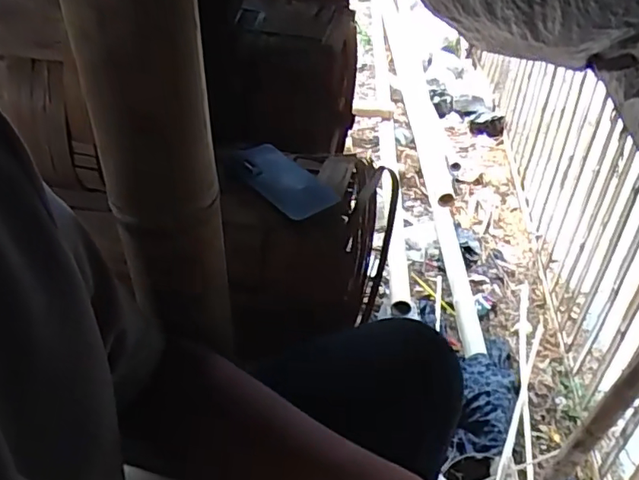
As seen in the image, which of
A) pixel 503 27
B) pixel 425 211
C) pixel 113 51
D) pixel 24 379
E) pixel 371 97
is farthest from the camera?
pixel 371 97

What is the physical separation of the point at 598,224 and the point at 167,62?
1.55 metres

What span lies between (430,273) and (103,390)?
1.64 metres

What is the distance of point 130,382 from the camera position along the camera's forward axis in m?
0.42

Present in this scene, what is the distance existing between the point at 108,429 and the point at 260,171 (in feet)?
1.35

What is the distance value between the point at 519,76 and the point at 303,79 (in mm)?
1859

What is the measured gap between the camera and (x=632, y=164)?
1374 millimetres

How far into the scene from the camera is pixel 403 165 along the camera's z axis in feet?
7.51

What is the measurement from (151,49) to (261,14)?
24.34 inches

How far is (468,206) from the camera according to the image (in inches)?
85.16

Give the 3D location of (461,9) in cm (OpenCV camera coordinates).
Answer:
(30.2, -49.0, 118.8)

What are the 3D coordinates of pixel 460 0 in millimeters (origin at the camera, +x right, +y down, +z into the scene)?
(294, -499, 1163)

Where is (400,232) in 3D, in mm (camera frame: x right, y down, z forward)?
(286, -25, 1967)

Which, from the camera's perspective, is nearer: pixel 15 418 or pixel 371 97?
pixel 15 418

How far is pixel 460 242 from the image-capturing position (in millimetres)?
1999

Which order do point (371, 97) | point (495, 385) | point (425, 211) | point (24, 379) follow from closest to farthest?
point (24, 379) < point (495, 385) < point (425, 211) < point (371, 97)

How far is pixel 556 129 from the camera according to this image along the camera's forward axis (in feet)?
6.81

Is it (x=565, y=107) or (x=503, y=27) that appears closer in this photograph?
(x=503, y=27)

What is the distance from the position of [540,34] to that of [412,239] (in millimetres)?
994

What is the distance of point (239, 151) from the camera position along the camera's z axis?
0.71 m

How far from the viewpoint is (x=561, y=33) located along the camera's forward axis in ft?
3.36

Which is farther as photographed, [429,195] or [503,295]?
[429,195]

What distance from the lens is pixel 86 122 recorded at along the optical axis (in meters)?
0.49
